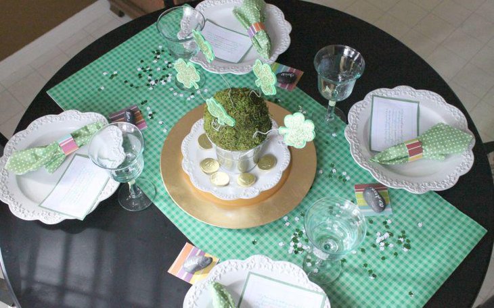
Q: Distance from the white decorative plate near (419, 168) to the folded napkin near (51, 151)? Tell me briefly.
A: About 75 cm, straight-line.
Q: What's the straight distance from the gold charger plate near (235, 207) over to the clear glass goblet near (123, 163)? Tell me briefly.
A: About 25 cm, straight-line.
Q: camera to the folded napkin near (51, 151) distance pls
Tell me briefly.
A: Around 143 cm.
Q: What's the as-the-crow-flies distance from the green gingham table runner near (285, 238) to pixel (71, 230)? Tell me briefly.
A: roughly 42 cm
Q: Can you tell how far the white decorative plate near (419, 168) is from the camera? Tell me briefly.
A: Estimated at 142 cm.
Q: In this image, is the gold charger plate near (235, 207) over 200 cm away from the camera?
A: No
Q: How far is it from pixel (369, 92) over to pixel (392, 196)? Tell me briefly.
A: It's about 24 cm.
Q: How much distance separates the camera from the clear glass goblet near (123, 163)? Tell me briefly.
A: I'd say 142 cm.
